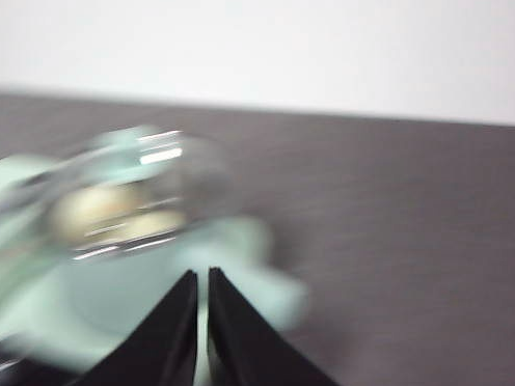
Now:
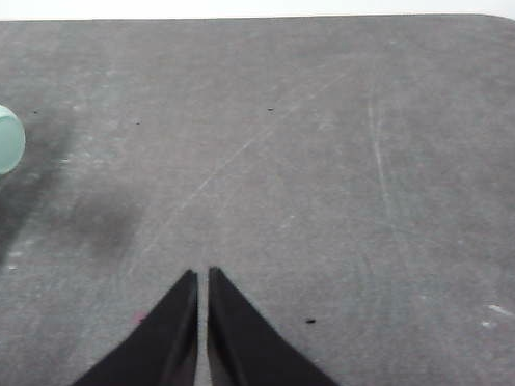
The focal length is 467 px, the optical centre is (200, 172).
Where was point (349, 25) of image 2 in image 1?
out of view
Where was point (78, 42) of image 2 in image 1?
[311, 138]
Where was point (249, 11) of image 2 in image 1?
[481, 117]
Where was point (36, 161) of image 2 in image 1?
[282, 264]
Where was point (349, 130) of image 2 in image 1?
out of view
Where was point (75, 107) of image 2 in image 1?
[310, 212]
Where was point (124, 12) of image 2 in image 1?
[352, 108]
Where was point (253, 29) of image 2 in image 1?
[484, 138]
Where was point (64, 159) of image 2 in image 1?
[303, 266]
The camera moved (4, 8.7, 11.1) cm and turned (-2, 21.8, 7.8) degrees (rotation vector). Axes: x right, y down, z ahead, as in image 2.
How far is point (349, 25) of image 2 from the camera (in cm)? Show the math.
In image 1: out of view, so can't triangulate
Depth by eye ≈ 64.8 cm
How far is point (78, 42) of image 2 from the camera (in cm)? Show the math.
In image 1: (311, 138)
Lens distortion: small
Corrected for the turn = (311, 138) rotated by (2, -21.8, -7.8) degrees = (125, 120)
Shift in y = 120 − 42 = 78 px
Pixels from centre = 120 − 172 = -52 px
Depth = (focal length × move down − pixels from centre × move ahead) / shift = (467 × 8.7 − (-52) × 11.1) / 78 = (4062.9 − (-577.2)) / 78 = 4640.1 / 78 = 59.5 cm
